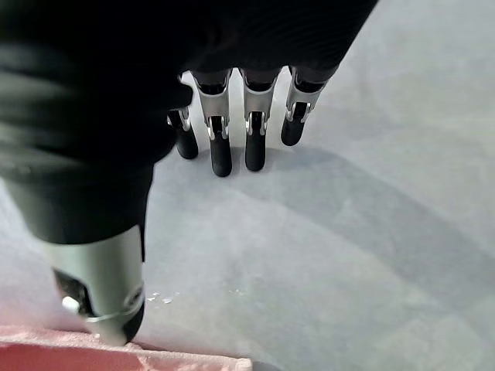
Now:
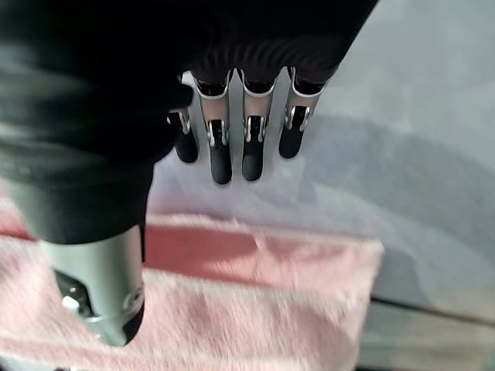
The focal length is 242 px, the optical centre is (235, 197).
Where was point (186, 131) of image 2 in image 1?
on the gripper
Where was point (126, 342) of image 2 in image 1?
on the gripper
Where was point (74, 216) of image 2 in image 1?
on the gripper
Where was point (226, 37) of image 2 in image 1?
on the gripper
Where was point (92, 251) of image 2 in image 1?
on the gripper
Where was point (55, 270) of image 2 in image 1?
on the gripper
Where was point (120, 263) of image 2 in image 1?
on the gripper
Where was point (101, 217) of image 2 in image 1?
on the gripper
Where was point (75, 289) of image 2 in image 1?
on the gripper
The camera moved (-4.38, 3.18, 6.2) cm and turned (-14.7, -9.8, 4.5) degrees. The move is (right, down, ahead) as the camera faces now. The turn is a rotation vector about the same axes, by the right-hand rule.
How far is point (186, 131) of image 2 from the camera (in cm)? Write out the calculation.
In image 1: it moves with the camera, so can't triangulate
Depth ~ 17.1 cm
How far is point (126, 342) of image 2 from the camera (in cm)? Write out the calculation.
In image 1: it moves with the camera, so can't triangulate
Depth ~ 9.8 cm
